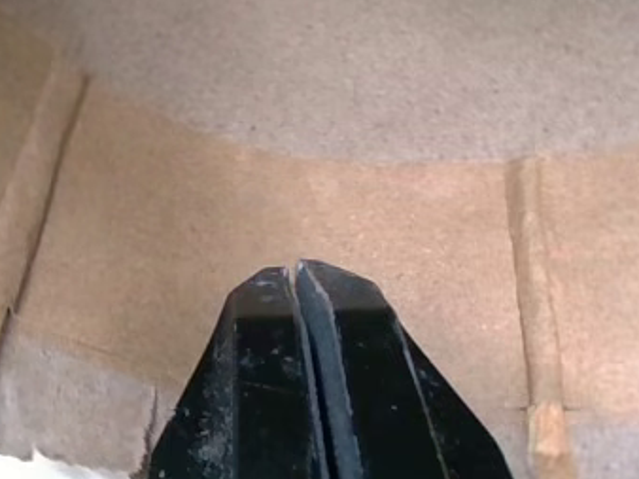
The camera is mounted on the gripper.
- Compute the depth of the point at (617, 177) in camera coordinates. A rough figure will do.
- 13 centimeters
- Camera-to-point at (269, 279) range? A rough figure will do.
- 9 centimeters
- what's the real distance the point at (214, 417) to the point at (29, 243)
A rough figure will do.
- 5 centimeters
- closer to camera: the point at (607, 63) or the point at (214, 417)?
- The point at (214, 417)
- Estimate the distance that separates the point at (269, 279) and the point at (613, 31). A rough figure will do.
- 10 centimeters
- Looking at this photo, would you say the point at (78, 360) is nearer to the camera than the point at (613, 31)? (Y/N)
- Y
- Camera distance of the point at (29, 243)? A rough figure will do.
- 10 centimeters
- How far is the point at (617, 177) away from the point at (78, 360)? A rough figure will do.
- 9 centimeters
